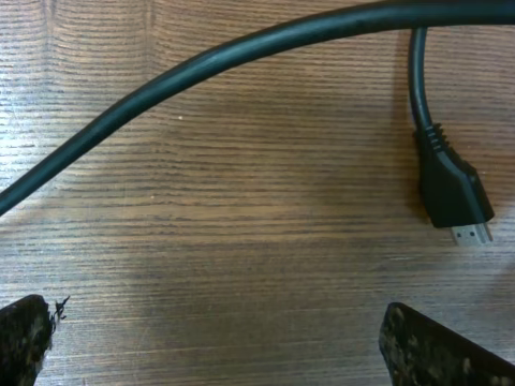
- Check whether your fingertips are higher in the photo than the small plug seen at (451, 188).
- No.
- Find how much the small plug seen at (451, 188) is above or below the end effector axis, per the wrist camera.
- The end-effector-frame vertical offset from the gripper line to the small plug seen at (451, 188) comes out to 14 mm up.
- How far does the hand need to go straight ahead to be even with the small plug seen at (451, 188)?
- The gripper's remaining advance to be level with the small plug seen at (451, 188) is 54 mm.
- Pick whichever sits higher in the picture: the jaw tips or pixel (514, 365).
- The jaw tips are higher in the picture.
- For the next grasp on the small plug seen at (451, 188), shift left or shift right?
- Relative to the gripper, the small plug seen at (451, 188) is on the right.
